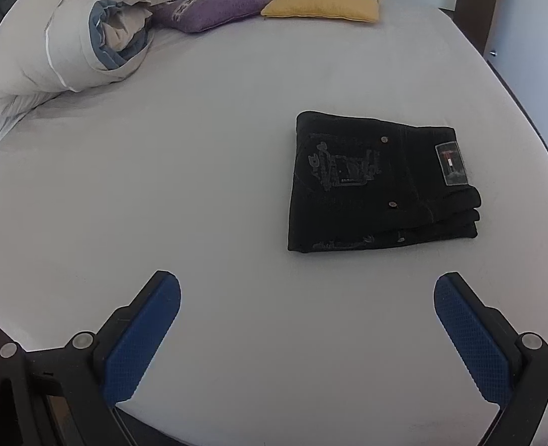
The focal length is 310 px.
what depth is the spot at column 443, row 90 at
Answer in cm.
59.4 cm.
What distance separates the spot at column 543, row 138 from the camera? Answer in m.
1.255 m.
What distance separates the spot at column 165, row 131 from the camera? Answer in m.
0.545 m.
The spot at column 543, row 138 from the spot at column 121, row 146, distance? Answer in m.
1.991 m.
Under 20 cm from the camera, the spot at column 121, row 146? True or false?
False.
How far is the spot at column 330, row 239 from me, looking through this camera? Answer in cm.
36.7 cm.
